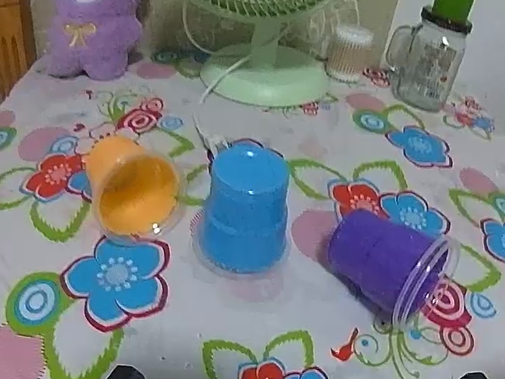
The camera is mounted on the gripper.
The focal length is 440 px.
**Question:** Distance of the purple cup at (395, 265) relative to the orange cup at (135, 185) (millimetres)? Roughly is fine.
**Answer:** 231 mm

**Question:** Determine the physical width of the purple cup at (395, 265). I need it in millimetres. Roughly is fine.
**Answer:** 58 mm

**Question:** Okay, the orange cup at (135, 185) versus the purple cup at (395, 265): which one's closer to the camera?
**Answer:** the purple cup

